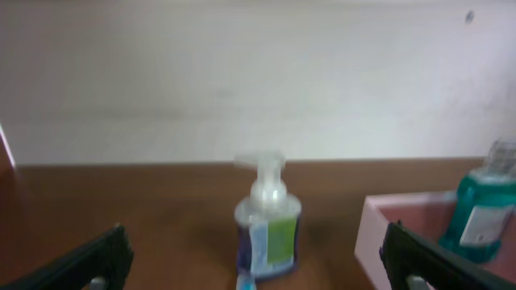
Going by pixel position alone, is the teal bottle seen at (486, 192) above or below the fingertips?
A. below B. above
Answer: B
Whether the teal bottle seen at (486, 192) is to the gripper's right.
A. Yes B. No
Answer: A
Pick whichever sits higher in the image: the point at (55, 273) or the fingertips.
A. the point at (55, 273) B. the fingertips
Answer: B
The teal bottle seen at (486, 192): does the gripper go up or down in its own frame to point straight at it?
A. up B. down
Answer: B
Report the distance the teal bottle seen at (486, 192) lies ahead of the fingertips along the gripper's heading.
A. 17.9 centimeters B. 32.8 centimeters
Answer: A
